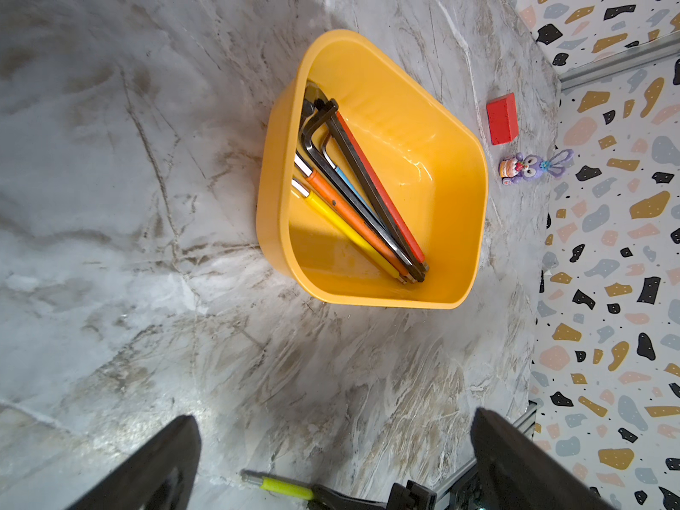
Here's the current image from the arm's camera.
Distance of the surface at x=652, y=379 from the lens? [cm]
Around 57.3 centimetres
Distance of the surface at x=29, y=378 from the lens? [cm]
Around 14.3 centimetres
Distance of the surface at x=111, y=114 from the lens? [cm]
Around 16.0 centimetres
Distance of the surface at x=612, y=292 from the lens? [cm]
Around 62.2 centimetres
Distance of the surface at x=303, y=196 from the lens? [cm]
Around 23.7 centimetres
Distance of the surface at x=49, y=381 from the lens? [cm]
Around 14.7 centimetres
